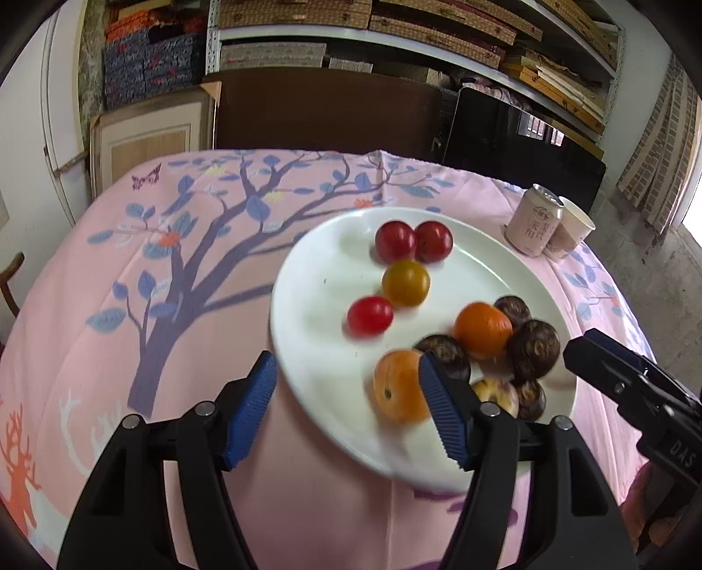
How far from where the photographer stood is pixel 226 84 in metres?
0.698

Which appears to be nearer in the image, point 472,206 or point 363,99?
point 472,206

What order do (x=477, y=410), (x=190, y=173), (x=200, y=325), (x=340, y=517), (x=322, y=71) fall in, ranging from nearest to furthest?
(x=477, y=410) → (x=340, y=517) → (x=200, y=325) → (x=190, y=173) → (x=322, y=71)

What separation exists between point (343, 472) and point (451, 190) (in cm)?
42.0

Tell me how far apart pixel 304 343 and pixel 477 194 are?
1.348 ft

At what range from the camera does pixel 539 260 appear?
31.9 centimetres

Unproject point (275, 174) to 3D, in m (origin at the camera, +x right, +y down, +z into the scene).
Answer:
(-0.099, -0.160, 0.342)

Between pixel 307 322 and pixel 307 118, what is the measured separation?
0.918 m

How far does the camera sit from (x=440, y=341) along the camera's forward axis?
17.2cm

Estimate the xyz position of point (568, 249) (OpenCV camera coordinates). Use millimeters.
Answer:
(329, -60, 298)

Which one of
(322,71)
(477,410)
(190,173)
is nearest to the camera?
(477,410)

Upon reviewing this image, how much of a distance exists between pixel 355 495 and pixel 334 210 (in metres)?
0.278

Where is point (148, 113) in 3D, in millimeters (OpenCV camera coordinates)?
(-763, -679, 656)

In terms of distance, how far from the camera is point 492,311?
0.171 metres

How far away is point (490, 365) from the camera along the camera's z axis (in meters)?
0.183

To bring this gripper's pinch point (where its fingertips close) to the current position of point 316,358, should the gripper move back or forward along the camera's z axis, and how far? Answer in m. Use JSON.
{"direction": "forward", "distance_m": 0.037}

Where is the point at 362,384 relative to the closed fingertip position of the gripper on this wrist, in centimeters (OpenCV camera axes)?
(1.0, 2.7, 3.6)

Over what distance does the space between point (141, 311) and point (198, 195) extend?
17.5 centimetres

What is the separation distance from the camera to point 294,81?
736 mm

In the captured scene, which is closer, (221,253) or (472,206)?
(221,253)

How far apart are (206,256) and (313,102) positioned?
855 millimetres

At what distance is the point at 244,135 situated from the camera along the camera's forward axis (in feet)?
2.726

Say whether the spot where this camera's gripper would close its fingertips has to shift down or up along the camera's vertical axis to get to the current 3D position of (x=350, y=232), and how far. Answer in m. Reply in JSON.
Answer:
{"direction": "up", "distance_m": 0.087}

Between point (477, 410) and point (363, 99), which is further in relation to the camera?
point (363, 99)

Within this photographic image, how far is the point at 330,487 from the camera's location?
0.124 m

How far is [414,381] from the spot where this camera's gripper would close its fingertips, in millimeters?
37

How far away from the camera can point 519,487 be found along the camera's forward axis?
12.4 cm
